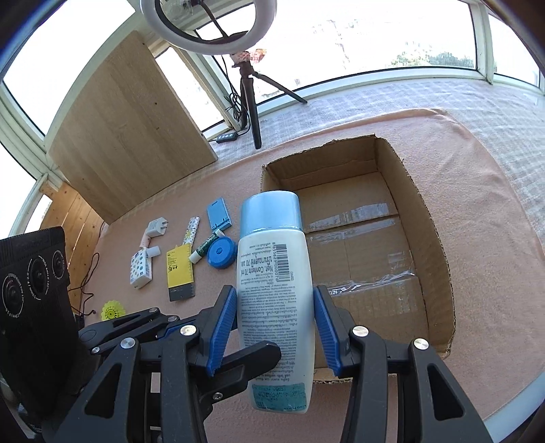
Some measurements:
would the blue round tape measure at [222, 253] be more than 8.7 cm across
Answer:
Nope
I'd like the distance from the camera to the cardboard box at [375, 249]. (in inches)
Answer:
8.7 in
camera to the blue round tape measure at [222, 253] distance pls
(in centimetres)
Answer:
30.1 cm
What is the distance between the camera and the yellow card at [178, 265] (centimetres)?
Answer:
32.7 cm
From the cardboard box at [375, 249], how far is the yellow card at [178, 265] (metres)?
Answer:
0.297 m
